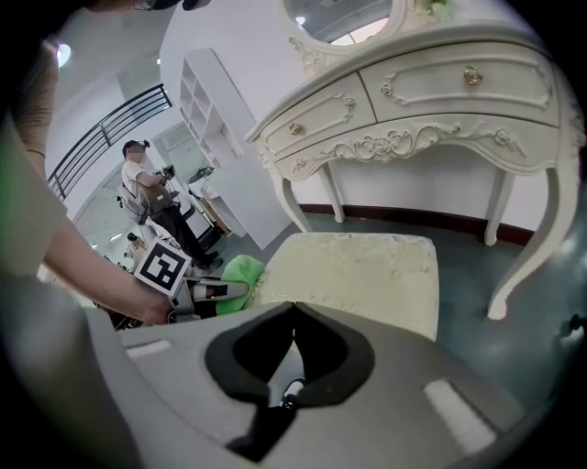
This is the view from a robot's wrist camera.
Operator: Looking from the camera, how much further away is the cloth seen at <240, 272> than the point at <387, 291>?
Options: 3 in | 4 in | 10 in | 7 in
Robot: 4 in
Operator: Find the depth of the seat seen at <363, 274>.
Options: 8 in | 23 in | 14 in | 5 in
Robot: 8 in
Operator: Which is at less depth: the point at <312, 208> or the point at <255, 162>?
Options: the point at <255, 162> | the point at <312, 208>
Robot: the point at <255, 162>
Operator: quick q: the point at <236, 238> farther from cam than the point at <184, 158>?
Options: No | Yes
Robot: No
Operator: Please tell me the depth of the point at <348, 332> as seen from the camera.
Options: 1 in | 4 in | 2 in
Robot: 2 in
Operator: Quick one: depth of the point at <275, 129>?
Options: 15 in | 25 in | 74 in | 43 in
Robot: 15 in
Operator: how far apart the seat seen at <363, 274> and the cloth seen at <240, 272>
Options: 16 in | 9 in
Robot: 9 in
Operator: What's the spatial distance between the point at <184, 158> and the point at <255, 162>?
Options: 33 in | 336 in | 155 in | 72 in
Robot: 155 in
